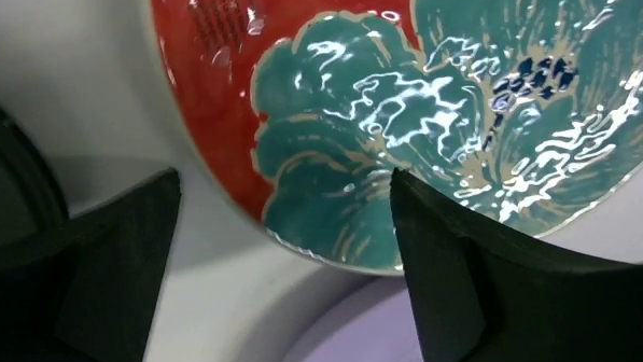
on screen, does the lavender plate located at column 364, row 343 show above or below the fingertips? below
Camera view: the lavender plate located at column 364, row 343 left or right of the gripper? right
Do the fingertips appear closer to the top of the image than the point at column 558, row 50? no
